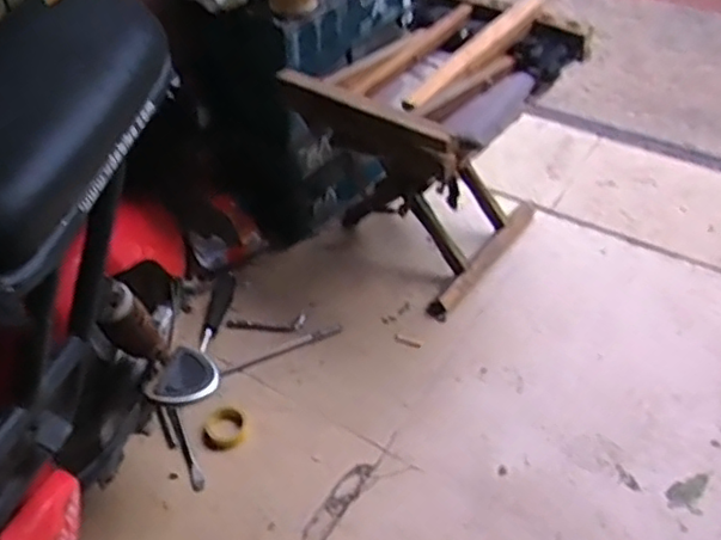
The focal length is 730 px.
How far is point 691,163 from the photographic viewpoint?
1.476m

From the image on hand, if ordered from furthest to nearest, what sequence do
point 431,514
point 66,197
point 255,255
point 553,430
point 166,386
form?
point 255,255 → point 553,430 → point 431,514 → point 166,386 → point 66,197

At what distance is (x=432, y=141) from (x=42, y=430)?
1.855 ft

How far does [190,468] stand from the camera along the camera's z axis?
948mm

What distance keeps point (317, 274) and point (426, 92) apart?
1.139 feet

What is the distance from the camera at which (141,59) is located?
23.90 inches

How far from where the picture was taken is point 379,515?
90.9 cm

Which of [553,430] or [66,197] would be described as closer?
[66,197]

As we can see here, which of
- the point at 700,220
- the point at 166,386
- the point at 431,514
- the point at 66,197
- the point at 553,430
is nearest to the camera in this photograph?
the point at 66,197

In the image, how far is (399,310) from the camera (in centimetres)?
116.6

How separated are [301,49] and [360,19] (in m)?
0.144

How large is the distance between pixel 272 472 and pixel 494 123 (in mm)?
588

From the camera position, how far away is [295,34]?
1061mm

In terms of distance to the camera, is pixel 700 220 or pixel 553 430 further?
pixel 700 220

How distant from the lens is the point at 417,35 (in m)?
1.194

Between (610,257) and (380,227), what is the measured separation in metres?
0.397

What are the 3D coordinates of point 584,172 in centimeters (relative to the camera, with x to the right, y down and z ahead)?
(43.5, -19.1, 143.6)

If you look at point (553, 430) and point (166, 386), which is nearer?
point (166, 386)

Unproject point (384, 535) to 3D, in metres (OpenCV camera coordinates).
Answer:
(0.028, 0.323, 0.889)

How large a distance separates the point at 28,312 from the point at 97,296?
0.089 m

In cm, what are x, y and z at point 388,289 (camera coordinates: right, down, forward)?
(4.5, 3.2, 120.5)

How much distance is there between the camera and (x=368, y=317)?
3.762 ft

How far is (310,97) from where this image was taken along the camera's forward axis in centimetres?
101.4
